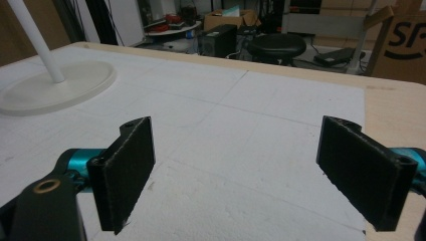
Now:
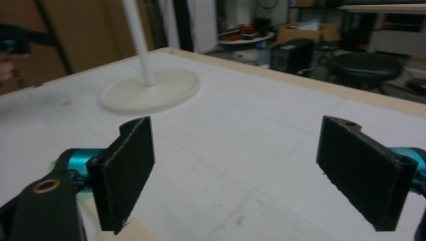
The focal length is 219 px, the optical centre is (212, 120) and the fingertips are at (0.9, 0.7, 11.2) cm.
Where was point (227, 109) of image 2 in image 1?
[143, 94]
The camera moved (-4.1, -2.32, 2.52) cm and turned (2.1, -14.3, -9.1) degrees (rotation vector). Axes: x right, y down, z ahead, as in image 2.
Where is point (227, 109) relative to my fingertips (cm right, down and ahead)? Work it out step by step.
Match in image 1: (143, 94)
Lens distortion: small
Without the rotation = (143, 94) rotated by (-2.1, 14.3, 9.1) degrees = (204, 97)
Disparity in x = 204 - 227 = -23 px
Pixels from centre = 204 - 212 = -8 px
Depth = (focal length * move right - pixels from centre * move ahead) / disparity = (219 * (-4.1) - (-8) * 2.52) / (-23) = (-897.9 - (-20.16)) / (-23) = -877.74 / (-23) = 38.2 cm
Right of the camera = (x - centre x) * depth / focal length = (227 - 212) * 38.2 / 219 = 2.6 cm
Down from the camera = (y - centre y) * depth / focal length = (109 - 120) * 38.2 / 219 = -1.9 cm
Offset = (right, down, depth) - fingertips = (2.6, -1.9, 38.2) - (0.9, 0.7, 11.2) = (1.7, -2.6, 27.0) cm
Between the fingers? no
